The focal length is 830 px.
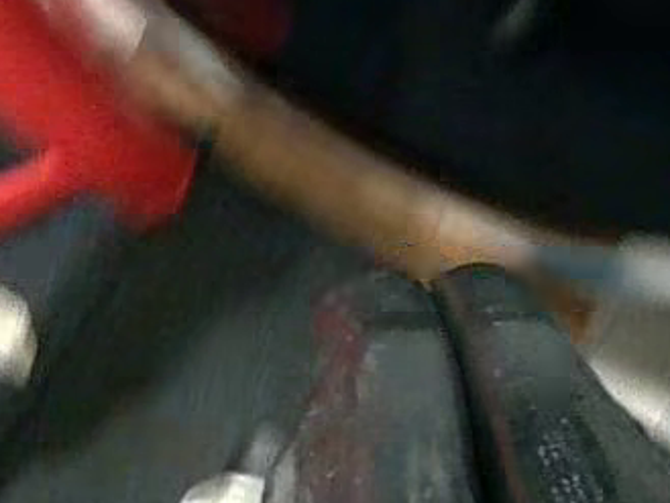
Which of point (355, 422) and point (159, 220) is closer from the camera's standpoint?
point (355, 422)

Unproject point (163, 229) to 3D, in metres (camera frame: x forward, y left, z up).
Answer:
(0.662, 0.139, 0.018)

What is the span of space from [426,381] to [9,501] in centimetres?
64.4

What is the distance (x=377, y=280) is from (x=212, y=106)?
653 mm

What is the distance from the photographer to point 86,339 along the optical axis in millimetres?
645

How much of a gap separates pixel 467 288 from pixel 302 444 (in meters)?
0.027

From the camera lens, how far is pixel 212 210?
2.182 feet

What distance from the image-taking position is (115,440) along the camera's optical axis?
0.631m

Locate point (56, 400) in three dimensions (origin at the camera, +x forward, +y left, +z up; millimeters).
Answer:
(637, 221, -118)

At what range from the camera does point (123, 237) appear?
2.162 ft

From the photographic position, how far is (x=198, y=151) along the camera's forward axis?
68.1 cm

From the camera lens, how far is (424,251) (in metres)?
0.699

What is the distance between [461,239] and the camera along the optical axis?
70.3 cm

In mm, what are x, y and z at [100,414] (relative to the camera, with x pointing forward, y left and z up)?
(635, 184, -128)

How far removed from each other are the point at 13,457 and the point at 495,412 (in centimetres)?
64.1

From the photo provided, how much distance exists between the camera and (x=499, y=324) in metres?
0.075

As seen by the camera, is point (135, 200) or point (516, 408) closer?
point (516, 408)

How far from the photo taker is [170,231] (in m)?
0.662

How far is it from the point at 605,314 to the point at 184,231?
373mm
